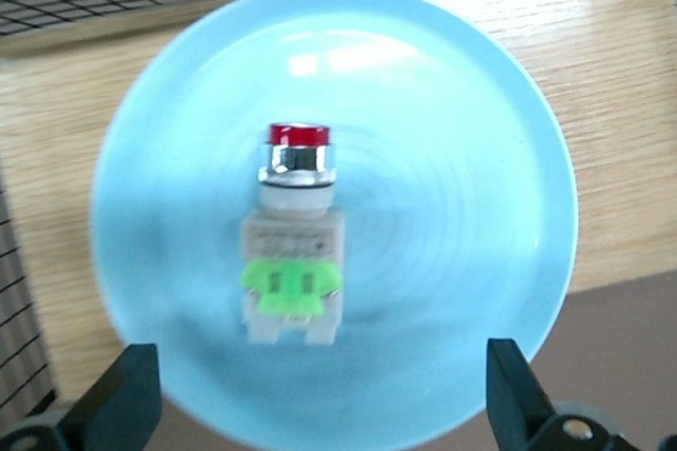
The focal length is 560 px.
### How far does the plate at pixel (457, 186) lie from the point of view of this shot? Answer in m.
0.22

### How far do the fingertips need to slide left or right to match up with the plate? Answer in m. Use signs: + is right.
0.05

### How far do the fingertips need to slide left or right to match up with the red button? Answer in m. Positive means right.
-0.02

### In the wrist image, what vertical offset does the plate have from the end effector's pointing axis? Answer in m. Use signs: + is up.
0.04

### How far does the red button lie from the point of view of this shot? Answer in m.
0.21

